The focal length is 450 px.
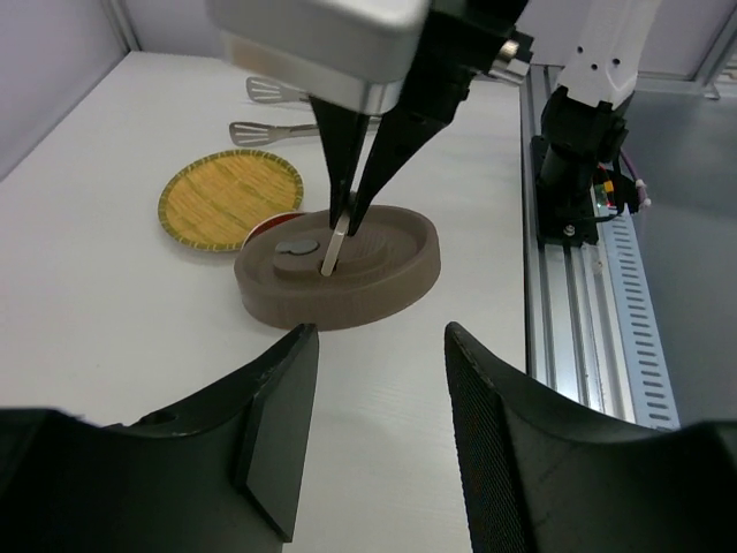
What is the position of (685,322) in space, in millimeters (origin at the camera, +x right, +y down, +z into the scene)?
(328, 47, 469)

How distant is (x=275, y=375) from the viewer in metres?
0.099

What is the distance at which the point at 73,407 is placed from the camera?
0.420 meters

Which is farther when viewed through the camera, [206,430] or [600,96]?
[600,96]

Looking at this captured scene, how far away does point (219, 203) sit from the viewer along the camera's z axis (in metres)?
0.570

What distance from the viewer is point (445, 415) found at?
0.414 meters

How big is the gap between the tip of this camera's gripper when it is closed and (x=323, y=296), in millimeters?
63

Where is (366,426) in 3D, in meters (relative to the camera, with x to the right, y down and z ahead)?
(-0.007, 0.136, 0.409)

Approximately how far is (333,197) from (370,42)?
0.138 metres

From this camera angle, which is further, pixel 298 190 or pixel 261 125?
pixel 261 125

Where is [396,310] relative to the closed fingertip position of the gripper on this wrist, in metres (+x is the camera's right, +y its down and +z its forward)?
(0.010, -0.003, 0.070)

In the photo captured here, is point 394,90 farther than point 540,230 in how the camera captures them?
No

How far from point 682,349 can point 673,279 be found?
0.092 meters

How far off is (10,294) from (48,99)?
0.368 metres

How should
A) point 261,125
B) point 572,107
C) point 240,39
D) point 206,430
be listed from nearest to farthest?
point 206,430 < point 240,39 < point 572,107 < point 261,125

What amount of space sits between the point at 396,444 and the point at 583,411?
0.345 meters

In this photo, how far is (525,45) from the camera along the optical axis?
0.454 feet

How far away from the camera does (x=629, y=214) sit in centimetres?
56.1

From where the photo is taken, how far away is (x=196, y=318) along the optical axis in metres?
0.478

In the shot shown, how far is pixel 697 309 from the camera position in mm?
478

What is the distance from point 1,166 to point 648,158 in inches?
35.86

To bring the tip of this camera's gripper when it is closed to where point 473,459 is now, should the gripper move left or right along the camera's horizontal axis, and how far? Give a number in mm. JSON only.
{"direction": "right", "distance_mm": 21}

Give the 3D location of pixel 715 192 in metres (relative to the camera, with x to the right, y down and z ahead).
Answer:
(0.449, -0.111, 0.585)

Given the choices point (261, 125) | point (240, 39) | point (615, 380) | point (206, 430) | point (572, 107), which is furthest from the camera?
point (261, 125)

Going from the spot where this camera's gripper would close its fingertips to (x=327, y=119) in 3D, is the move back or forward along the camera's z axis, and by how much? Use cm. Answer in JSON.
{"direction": "forward", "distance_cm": 2.5}

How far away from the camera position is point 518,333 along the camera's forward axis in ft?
1.524

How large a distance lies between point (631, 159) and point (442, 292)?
0.363m
